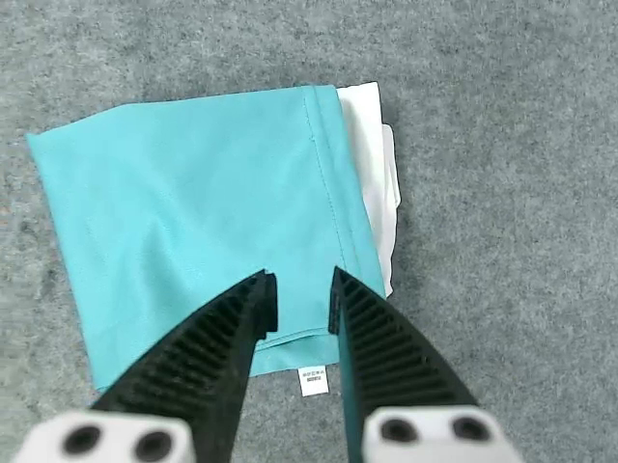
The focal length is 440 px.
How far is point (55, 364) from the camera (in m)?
0.264
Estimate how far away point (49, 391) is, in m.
0.265
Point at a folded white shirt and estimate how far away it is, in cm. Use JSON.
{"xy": [372, 145], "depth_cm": 24.9}
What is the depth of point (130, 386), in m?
0.087
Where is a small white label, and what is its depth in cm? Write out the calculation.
Location: (311, 381)
Edges: (300, 382), (327, 378)
Apparent size = sqrt((327 - 300)**2 + (382 - 378)**2) = 27 px
True size ~ 1.4 cm
Depth = focal length * true size / apparent size = 440 * 1.4 / 27 = 22.8 cm
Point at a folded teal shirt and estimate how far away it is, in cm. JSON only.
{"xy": [184, 213], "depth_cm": 22.4}
